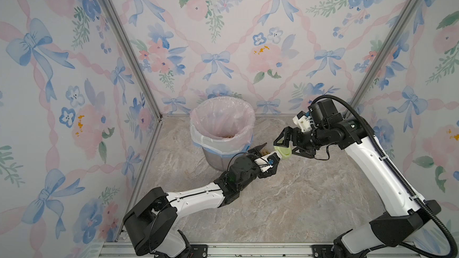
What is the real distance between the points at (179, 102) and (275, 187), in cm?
74.5
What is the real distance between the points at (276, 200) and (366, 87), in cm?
78.0
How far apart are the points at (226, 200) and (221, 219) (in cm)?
28.5
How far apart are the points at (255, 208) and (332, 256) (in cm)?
34.0
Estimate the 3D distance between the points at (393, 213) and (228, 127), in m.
0.74
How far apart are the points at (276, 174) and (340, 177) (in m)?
0.32
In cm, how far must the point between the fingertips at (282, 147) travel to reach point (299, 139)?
10.3
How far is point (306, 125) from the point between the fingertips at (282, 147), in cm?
11.8
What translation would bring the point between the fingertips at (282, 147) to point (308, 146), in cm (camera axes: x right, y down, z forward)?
5.7, -1.0, -10.5
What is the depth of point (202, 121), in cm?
90.5
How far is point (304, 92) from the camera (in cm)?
113.8
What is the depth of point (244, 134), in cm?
78.0
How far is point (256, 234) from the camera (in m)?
0.81
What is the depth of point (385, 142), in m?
0.95
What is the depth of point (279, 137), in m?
0.66
